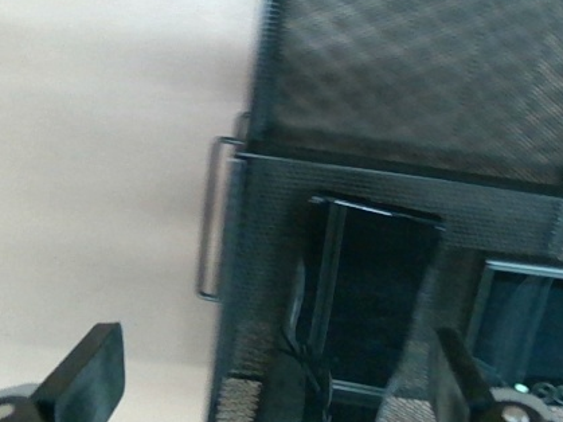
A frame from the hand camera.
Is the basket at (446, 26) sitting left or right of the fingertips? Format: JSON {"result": "right"}
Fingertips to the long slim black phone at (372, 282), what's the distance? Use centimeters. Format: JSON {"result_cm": 11.5}
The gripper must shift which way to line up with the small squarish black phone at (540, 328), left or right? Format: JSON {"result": "right"}
